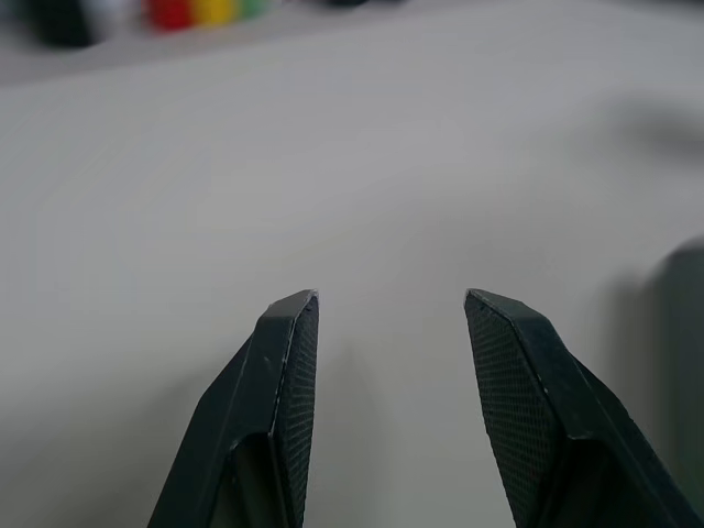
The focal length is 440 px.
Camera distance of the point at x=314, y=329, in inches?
3.6 in

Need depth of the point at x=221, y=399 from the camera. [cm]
6.4 cm

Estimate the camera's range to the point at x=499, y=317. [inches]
3.2 in

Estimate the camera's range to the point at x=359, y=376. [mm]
113 mm

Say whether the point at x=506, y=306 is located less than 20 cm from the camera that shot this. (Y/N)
Y

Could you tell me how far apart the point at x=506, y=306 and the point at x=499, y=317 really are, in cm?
0.4 cm

